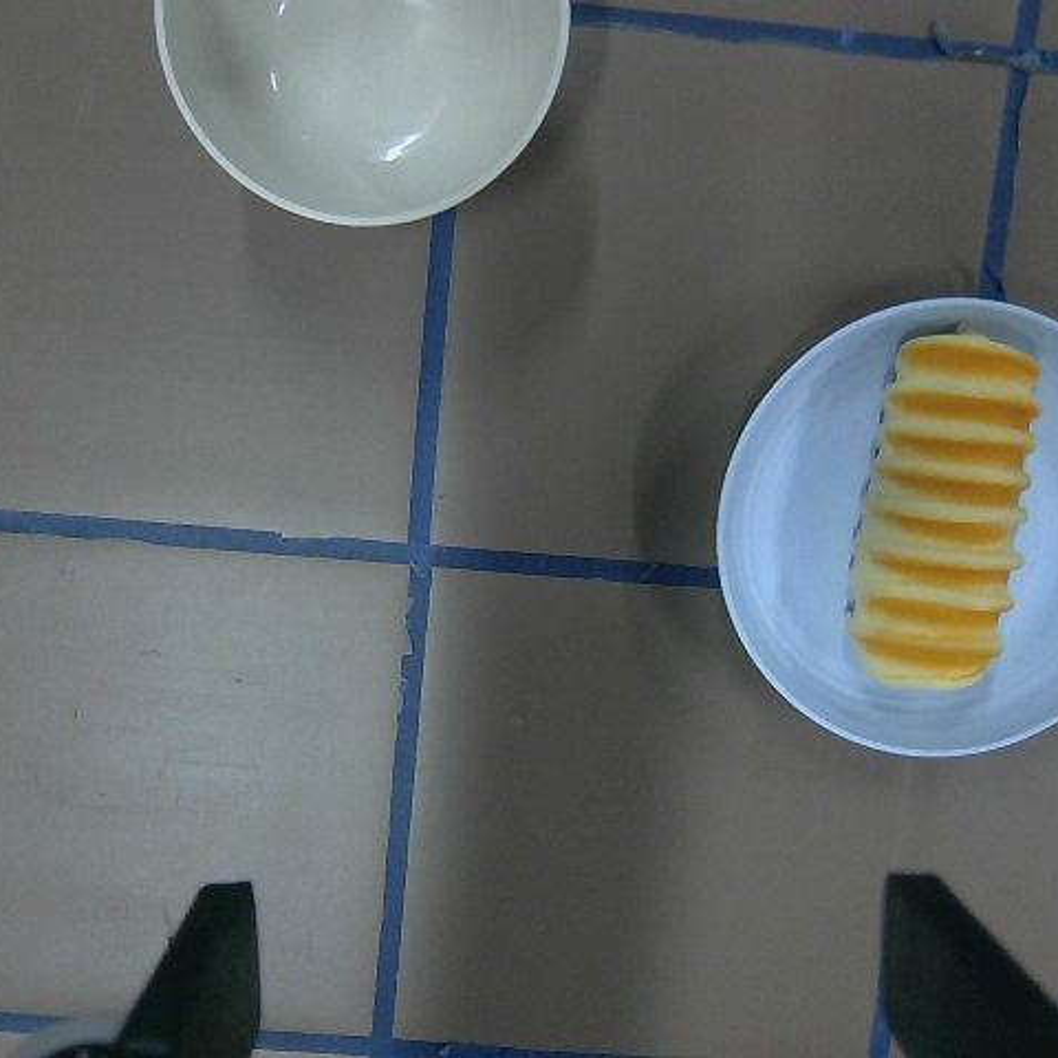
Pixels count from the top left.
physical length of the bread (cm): 15
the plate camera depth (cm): 47
